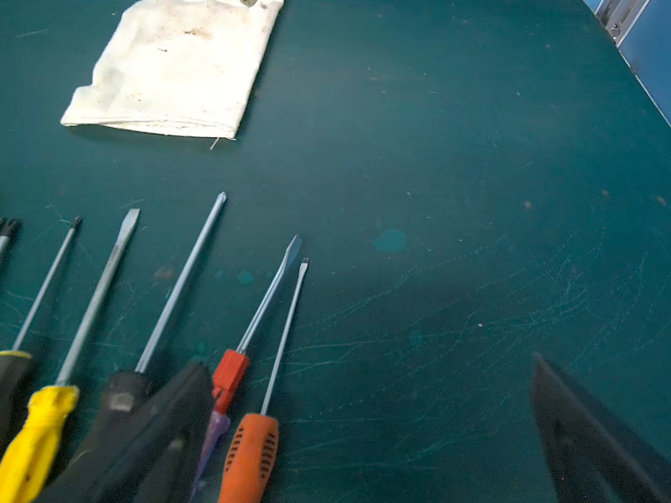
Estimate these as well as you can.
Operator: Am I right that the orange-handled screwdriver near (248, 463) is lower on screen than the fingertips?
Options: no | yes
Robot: yes
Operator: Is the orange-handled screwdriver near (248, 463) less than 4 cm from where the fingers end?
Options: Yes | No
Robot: No
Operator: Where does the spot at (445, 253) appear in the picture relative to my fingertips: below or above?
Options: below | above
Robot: above
